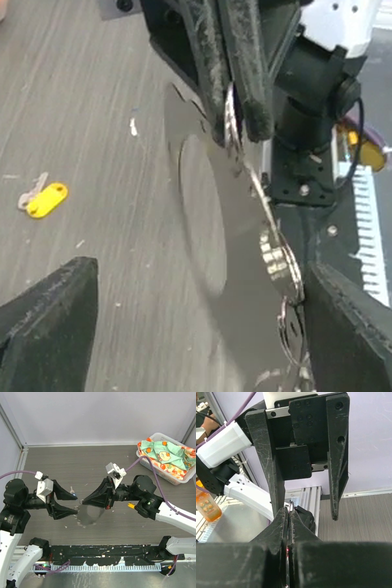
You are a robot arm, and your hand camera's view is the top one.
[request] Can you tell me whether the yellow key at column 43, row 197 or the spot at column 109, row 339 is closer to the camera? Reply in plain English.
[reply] Between the yellow key at column 43, row 197 and the spot at column 109, row 339, the one closer to the camera is the spot at column 109, row 339.
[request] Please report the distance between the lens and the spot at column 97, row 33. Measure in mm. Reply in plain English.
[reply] In this image, the depth of the spot at column 97, row 33 is roughly 765 millimeters.
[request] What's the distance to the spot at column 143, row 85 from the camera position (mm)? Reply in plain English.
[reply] The camera depth at the spot at column 143, row 85 is 706 millimeters.
